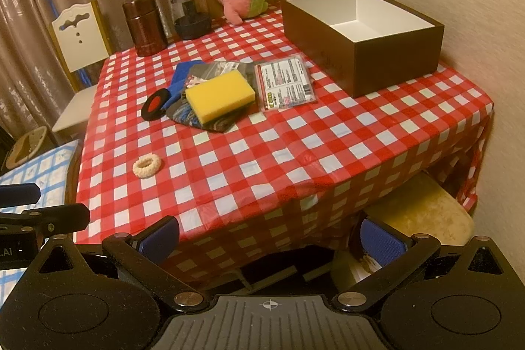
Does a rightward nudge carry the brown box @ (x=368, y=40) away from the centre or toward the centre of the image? away from the centre
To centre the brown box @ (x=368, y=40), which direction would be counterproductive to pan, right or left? left
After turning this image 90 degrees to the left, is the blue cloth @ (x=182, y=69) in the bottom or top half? bottom
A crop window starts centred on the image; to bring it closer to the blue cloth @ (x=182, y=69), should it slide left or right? left
